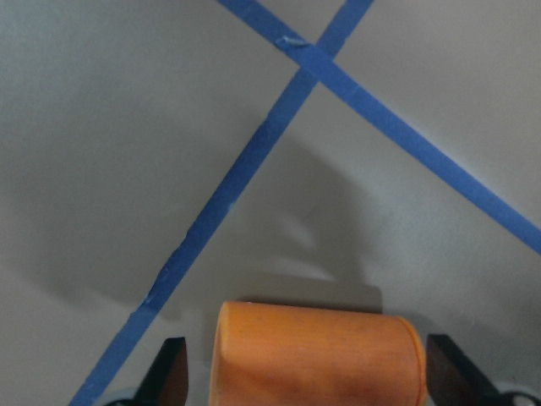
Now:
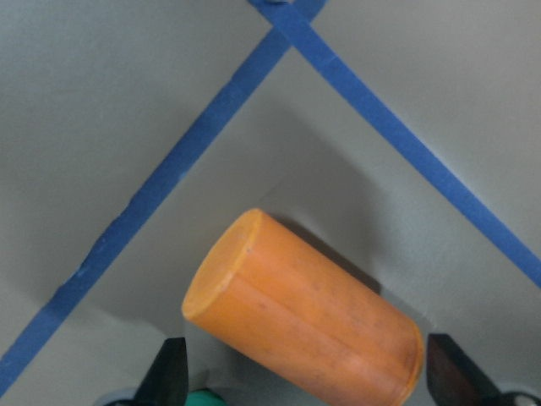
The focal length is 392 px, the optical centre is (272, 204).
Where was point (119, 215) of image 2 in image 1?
[178, 246]
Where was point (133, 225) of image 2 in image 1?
[191, 254]
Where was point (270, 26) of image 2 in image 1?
[298, 67]
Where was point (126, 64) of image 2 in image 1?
[175, 114]
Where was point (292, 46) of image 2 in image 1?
[318, 82]
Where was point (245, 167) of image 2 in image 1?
[285, 193]
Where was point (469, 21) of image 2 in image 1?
[479, 40]
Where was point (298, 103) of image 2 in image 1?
[328, 132]
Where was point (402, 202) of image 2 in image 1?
[432, 211]
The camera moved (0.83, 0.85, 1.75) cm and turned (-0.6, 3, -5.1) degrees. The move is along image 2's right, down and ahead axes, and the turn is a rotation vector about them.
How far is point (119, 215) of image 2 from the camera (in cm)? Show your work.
In image 1: (178, 246)
Lens distortion: small
With the camera's turn undone = (178, 246) rotated by (0.6, -3, 5.1) degrees = (153, 233)
Parallax in x = 153 − 119 = 34 px
Pixels from centre = 153 − 272 = -119 px
Depth = (focal length × move right − pixels from centre × move ahead) / parallax = (392 × 0.83 − (-119) × 1.75) / 34 = (325.36 − (-208.25)) / 34 = 533.61 / 34 = 15.7 cm
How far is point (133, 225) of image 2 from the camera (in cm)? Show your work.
In image 1: (191, 254)
Lens distortion: small
With the camera's turn undone = (191, 254) rotated by (0.6, -3, 5.1) degrees = (165, 242)
Parallax in x = 165 − 133 = 32 px
Pixels from centre = 165 − 272 = -107 px
Depth = (focal length × move right − pixels from centre × move ahead) / parallax = (392 × 0.83 − (-107) × 1.75) / 32 = (325.36 − (-187.25)) / 32 = 512.61 / 32 = 16.0 cm
